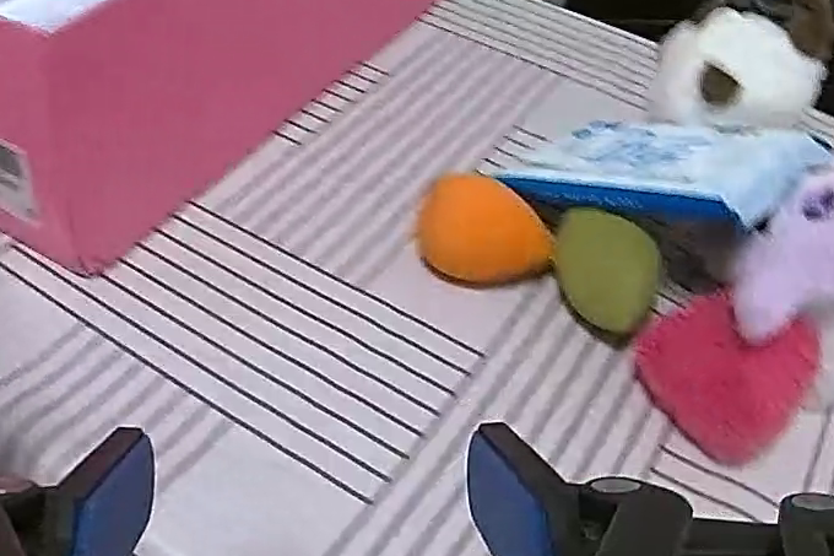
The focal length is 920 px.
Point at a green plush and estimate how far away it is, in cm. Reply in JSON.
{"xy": [611, 268], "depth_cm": 32.0}
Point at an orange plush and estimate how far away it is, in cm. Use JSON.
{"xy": [482, 228], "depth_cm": 33.4}
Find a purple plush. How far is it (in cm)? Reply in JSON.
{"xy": [832, 241], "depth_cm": 27.1}
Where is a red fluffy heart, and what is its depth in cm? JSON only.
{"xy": [727, 376], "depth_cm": 27.7}
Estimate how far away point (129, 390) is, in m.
0.310
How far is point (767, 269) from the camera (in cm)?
27.7
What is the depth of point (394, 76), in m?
0.462
